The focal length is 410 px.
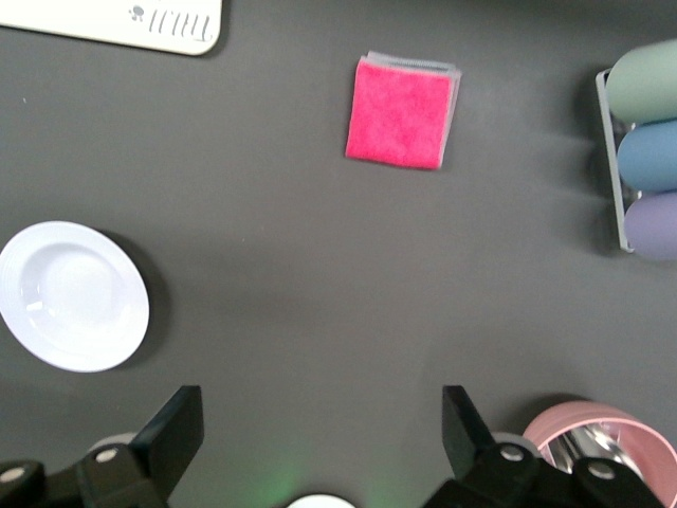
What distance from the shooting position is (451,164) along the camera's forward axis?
1.695 feet

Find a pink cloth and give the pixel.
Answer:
[402,112]

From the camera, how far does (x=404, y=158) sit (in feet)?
1.663

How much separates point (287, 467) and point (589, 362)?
0.479 meters

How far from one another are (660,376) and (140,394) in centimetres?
76.5

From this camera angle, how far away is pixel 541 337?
0.565 m

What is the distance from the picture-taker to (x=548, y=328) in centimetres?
56.1

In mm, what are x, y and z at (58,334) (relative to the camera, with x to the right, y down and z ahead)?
(-419, 118, 599)

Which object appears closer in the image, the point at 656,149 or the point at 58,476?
the point at 58,476

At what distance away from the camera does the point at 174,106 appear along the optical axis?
52.4 cm

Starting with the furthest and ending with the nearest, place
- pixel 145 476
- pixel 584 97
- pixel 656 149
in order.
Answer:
pixel 584 97 > pixel 656 149 > pixel 145 476

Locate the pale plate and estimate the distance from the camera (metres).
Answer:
[73, 297], 0.591 metres

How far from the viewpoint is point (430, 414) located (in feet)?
1.989

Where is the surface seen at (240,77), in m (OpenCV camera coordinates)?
(-0.127, -0.222, 0.509)

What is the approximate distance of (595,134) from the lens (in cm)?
49.7

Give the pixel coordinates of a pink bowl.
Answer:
[603,450]

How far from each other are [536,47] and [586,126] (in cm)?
11.3

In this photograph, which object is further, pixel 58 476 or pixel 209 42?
pixel 209 42

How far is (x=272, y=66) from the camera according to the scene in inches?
19.82

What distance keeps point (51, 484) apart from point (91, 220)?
1.823 feet
